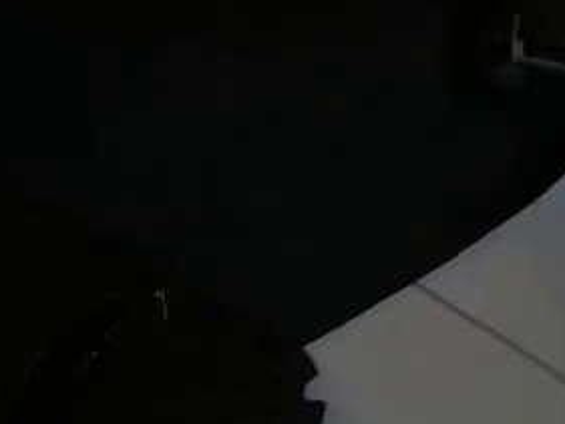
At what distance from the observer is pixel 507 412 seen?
2.183 ft

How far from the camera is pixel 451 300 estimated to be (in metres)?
0.628

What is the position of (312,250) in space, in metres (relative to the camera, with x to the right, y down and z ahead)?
(0.022, 0.028, 0.596)

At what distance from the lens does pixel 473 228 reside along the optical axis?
1.988 ft

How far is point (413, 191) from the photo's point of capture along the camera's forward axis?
0.590 metres

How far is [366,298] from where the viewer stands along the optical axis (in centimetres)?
61.5

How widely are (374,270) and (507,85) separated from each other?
165 millimetres

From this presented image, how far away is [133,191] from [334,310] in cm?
17.1

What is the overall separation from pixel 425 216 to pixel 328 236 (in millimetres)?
72

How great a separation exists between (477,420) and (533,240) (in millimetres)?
161

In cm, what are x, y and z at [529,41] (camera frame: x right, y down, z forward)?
(13.2, -9.2, 43.1)

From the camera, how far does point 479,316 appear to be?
0.634m

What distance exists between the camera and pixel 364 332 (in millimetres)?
629

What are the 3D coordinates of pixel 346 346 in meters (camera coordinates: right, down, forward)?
(0.050, 0.104, 0.630)

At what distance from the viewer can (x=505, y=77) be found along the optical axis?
1.872 feet

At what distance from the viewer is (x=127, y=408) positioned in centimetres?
9.9

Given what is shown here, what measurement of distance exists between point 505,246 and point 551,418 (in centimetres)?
16.6

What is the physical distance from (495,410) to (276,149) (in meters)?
0.289
